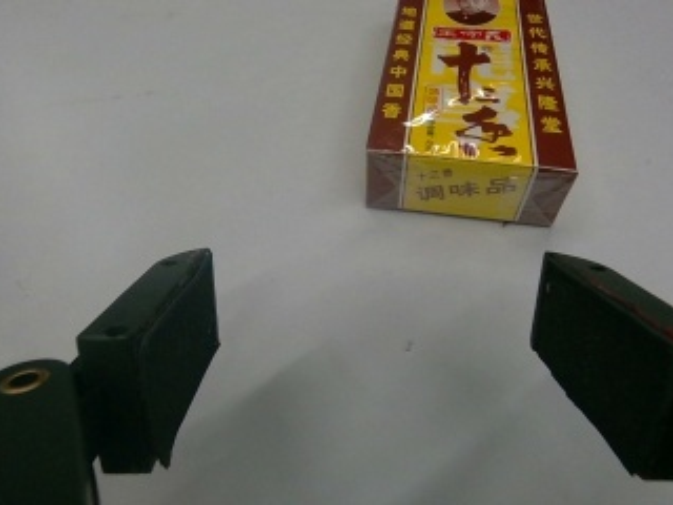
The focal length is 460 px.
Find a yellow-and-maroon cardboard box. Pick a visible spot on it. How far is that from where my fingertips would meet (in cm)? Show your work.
Where the fingertips would meet: pixel (369, 283), depth ≈ 11.4 cm
Yellow-and-maroon cardboard box: pixel (470, 154), depth ≈ 12.8 cm
Forward = object depth - fingertip depth = 12.8 - 11.4 = 1.4 cm
Right of the fingertips ≈ 3.0 cm
Down from the fingertips ≈ -3.5 cm
Distance = √(forward² + right² + down²) = √(1.4² + 3.0² + (-3.5)²) = 4.8 cm
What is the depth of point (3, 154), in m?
0.175
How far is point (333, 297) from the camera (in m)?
0.131
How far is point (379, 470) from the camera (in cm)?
10.3
